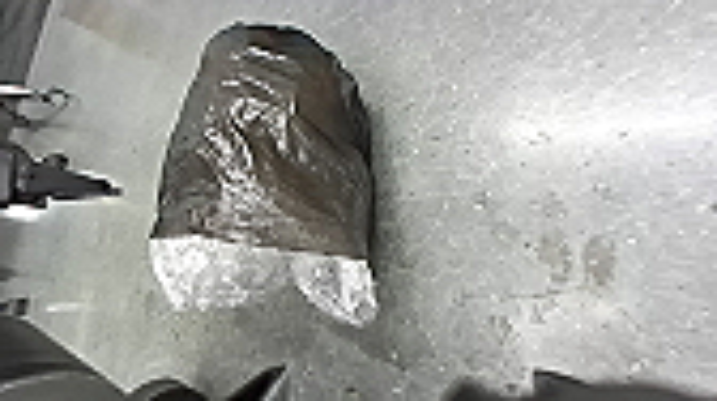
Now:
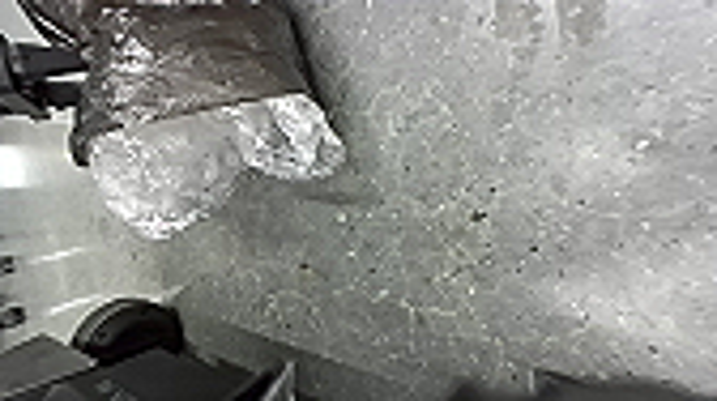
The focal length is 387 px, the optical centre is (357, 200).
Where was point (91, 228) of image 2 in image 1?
[136, 297]
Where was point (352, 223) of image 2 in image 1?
[402, 364]
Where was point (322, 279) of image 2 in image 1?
out of view
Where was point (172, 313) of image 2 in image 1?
[205, 399]
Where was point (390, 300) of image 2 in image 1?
out of view
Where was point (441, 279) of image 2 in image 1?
out of view
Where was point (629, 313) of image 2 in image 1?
out of view
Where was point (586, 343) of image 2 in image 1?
out of view
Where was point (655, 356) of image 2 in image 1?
out of view
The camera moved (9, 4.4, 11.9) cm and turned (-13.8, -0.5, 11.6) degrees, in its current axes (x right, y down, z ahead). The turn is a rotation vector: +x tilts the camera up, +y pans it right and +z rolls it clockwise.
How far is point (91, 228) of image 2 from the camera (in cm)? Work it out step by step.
Match in image 1: (136, 297)
Lens distortion: small
Corrected for the turn = (136, 297) rotated by (13.8, 0.5, -11.6) degrees = (163, 242)
Parallax in x = 163 - 91 = 72 px
Pixels from centre = 163 - 357 = -194 px
Depth = (focal length * move right - pixels from centre * move ahead) / parallax = (387 * 9 - (-194) * 11.9) / 72 = (3483 - (-2308.6)) / 72 = 5791.6 / 72 = 80.4 cm
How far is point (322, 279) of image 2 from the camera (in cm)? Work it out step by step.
Match in image 1: out of view, so can't triangulate
Depth by eye: about 40.0 cm
